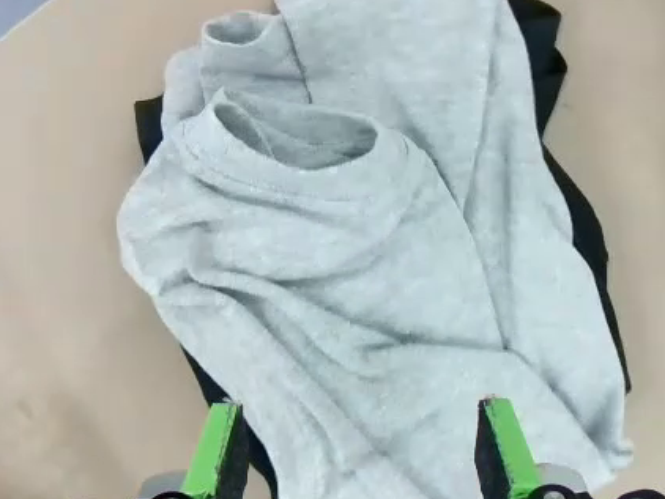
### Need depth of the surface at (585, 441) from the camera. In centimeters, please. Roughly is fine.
25

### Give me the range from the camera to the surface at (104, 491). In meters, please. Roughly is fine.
0.30

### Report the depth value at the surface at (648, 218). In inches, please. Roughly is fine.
12

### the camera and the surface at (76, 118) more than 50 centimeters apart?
No

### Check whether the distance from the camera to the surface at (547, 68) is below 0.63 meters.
Yes

